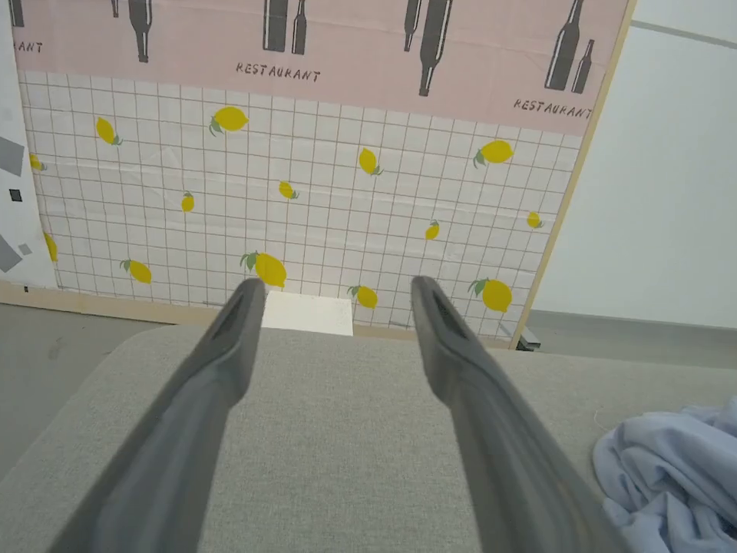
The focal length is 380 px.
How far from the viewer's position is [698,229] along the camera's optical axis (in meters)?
1.132

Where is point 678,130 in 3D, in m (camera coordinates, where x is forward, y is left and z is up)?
(1.006, -0.771, 0.367)

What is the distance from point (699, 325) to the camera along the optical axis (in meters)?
1.280

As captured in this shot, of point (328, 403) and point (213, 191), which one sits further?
point (213, 191)

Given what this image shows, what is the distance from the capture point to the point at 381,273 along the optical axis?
0.908 meters

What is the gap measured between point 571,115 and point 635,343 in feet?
2.416

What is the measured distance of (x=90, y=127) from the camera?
702 mm

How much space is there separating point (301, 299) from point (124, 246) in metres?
0.432

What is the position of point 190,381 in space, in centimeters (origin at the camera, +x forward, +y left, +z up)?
(7.2, 3.5, -2.1)

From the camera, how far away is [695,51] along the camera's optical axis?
930mm

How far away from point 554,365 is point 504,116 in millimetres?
529

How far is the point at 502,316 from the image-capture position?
3.215ft

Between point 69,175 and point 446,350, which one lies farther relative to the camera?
point 69,175

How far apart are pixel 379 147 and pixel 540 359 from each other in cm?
50.9

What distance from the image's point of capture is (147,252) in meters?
0.832

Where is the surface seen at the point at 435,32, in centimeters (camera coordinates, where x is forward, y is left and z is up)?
(70.2, -12.4, 45.2)

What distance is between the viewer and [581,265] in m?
1.148

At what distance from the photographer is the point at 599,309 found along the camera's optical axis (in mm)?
1219

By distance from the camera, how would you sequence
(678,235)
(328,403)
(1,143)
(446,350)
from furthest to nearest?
(678,235) > (1,143) > (328,403) > (446,350)

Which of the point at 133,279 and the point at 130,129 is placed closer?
the point at 130,129

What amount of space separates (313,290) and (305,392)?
0.571m

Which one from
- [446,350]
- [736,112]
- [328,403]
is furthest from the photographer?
[736,112]

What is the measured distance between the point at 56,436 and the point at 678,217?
1404 millimetres
